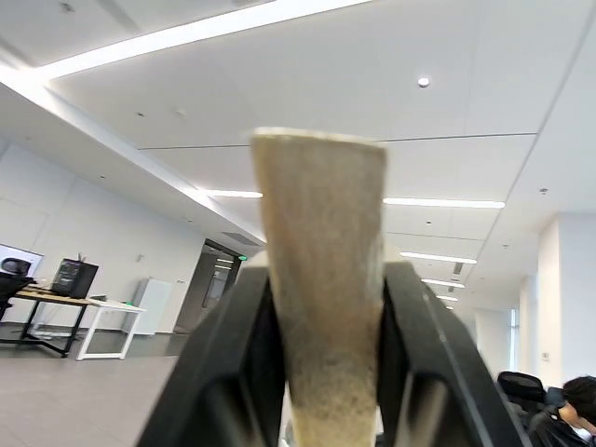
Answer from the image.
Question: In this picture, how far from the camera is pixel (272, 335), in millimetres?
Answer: 64 mm

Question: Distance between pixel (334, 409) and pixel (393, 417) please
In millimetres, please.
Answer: 19 mm

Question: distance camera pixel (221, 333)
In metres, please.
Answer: 0.057 m

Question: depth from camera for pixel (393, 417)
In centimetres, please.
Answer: 6.1 cm

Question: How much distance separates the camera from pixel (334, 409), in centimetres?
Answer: 7.5 cm

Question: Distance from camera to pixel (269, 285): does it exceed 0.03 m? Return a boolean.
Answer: True

